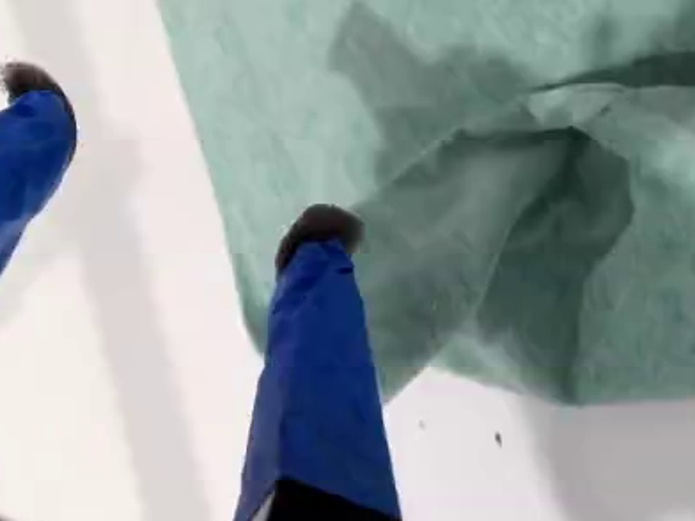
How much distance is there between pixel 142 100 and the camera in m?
0.307

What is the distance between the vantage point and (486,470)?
10.61 inches

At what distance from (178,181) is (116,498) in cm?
14.7

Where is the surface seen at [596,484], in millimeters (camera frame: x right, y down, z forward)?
(71, 64, 252)

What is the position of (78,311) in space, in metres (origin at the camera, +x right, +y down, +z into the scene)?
(-0.112, 0.021, 0.354)

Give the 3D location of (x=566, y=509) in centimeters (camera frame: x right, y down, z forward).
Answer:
(6.4, 7.3, 25.8)

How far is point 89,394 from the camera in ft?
1.186

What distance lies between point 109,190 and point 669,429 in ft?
0.691

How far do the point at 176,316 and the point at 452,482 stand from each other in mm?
121

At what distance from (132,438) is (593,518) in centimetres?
18.8

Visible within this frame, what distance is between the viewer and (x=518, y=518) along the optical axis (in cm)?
26.6

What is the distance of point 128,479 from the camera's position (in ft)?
1.171

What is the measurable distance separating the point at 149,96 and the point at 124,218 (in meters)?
0.050

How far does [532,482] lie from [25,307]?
22.9cm

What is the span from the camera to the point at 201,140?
0.297 meters

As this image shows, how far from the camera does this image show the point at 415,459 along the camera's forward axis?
0.282m

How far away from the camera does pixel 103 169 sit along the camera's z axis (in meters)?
0.326

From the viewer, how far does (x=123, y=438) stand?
35.5cm
